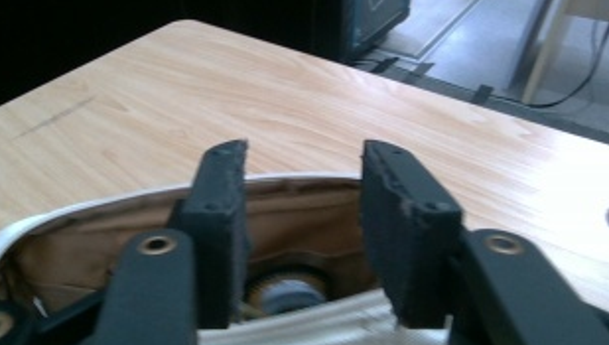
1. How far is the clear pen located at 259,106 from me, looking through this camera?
no clear pen in view
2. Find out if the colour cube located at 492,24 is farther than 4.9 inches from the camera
colour cube not found
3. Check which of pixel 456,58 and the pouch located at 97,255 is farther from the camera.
pixel 456,58
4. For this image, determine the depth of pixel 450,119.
about 15.7 inches
